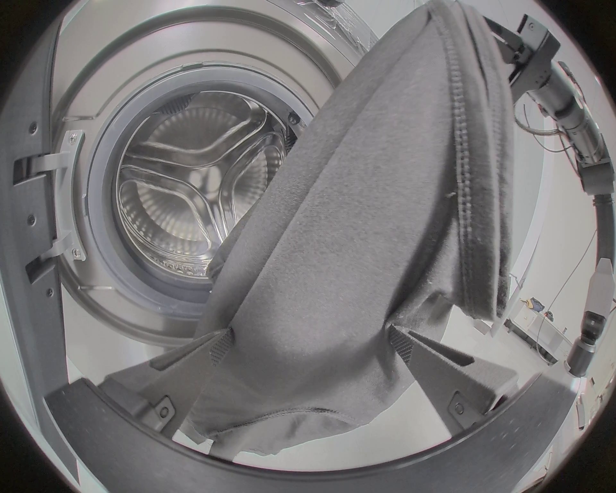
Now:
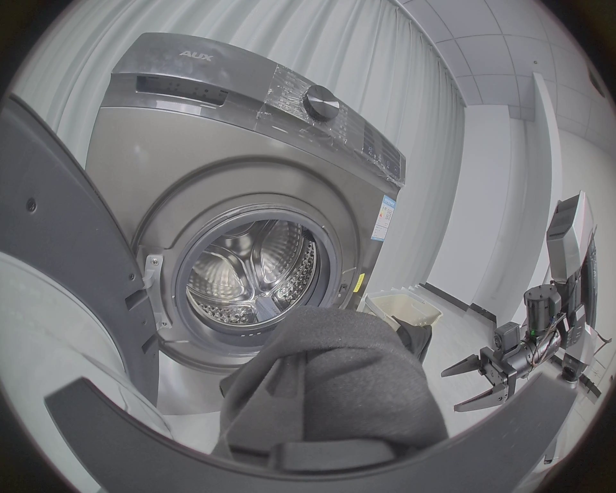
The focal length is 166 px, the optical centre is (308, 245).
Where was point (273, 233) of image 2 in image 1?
[249, 175]
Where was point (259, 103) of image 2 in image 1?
out of view
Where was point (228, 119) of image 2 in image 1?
out of view
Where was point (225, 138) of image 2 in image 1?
out of view
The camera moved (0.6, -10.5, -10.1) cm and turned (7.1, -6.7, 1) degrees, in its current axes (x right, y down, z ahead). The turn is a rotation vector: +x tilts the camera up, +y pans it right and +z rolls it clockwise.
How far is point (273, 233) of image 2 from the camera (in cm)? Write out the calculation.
Same point in image 1: (249, 175)
Lens distortion: too large to triangulate
Depth: about 58.5 cm
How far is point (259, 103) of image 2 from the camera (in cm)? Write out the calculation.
Same point in image 1: out of view, so can't triangulate
Depth: about 16.7 cm
